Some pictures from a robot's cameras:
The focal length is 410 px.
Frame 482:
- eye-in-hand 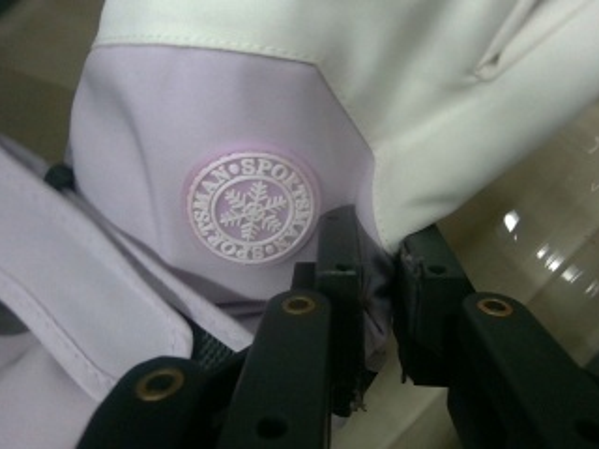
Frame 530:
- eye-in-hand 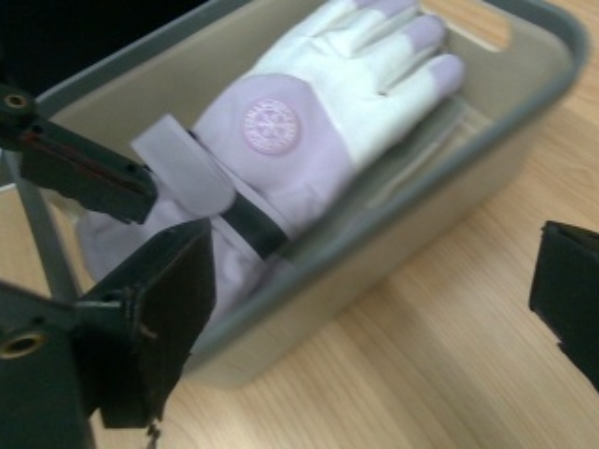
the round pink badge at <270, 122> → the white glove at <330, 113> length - 3cm
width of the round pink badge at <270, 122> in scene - 3cm
